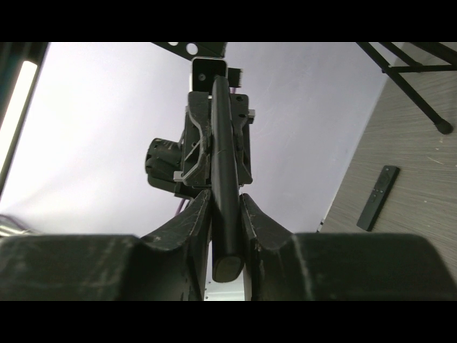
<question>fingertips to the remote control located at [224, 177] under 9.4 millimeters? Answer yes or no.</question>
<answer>no</answer>
